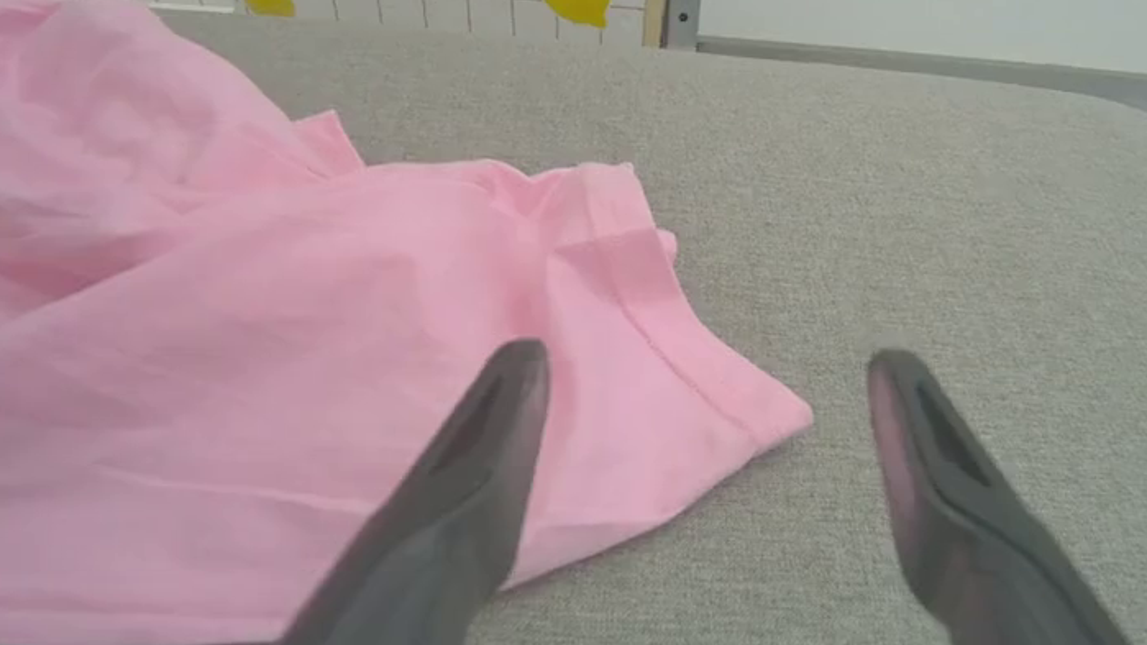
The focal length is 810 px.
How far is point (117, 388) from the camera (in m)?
0.182
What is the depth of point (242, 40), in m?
0.382
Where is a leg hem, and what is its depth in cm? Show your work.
Pixel: (694, 355)
Edges: (587, 186), (778, 442)
Size in the image = √((778 − 587)² + (442 − 186)²) = 319 px
Physical size ≈ 9.5 cm
Distance = focal length × physical size ÷ size in the image = 810 × 9.5 ÷ 319 = 24.1 cm
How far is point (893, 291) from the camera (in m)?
0.284
